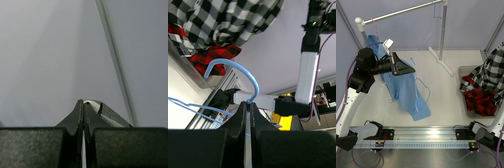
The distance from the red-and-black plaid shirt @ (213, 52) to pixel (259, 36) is 32.7 cm.
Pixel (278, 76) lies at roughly 88.2 cm from the camera.
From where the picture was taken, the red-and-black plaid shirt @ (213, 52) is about 53.7 cm away.
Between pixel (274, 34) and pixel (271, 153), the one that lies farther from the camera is pixel (274, 34).
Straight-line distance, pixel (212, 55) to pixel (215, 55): 1.0 cm.
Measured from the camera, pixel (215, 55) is 54.2 cm away.
